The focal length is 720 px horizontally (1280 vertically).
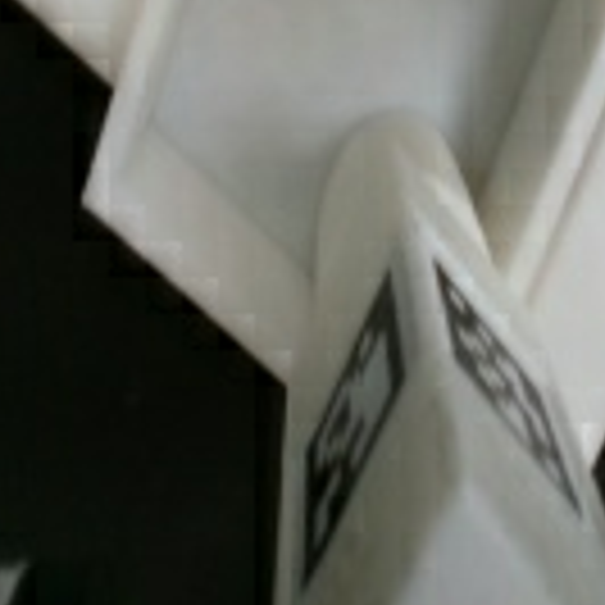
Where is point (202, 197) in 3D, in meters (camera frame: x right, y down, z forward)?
(-0.020, -0.012, 0.143)

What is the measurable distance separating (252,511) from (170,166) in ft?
0.167

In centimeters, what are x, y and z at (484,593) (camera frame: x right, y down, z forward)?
(1.6, 1.5, 6.4)

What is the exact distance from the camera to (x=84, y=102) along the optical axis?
0.148 meters

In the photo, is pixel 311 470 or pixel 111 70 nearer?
pixel 311 470

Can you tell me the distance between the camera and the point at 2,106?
14.9 cm

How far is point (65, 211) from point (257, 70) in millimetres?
43

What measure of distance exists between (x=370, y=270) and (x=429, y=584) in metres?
0.045

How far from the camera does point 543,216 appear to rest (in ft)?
0.405

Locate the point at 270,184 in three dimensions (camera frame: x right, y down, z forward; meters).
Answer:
(-0.007, -0.014, 0.149)

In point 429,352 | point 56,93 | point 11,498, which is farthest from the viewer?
point 11,498

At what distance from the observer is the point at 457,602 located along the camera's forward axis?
0.212 feet

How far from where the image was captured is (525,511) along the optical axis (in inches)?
2.74

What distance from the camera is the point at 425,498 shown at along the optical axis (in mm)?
66

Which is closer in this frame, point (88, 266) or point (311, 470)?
point (311, 470)

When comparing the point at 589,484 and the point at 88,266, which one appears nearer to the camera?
the point at 589,484

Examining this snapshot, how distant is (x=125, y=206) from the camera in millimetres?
124

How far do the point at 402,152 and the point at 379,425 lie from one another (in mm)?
50

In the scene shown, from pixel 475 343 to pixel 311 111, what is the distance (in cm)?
6.6

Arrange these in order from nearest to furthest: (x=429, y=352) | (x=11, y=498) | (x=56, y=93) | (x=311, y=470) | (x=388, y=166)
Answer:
(x=429, y=352) → (x=311, y=470) → (x=388, y=166) → (x=56, y=93) → (x=11, y=498)

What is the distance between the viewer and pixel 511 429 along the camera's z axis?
0.081 m

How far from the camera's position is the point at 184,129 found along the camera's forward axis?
0.483 feet

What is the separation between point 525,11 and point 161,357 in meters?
0.087
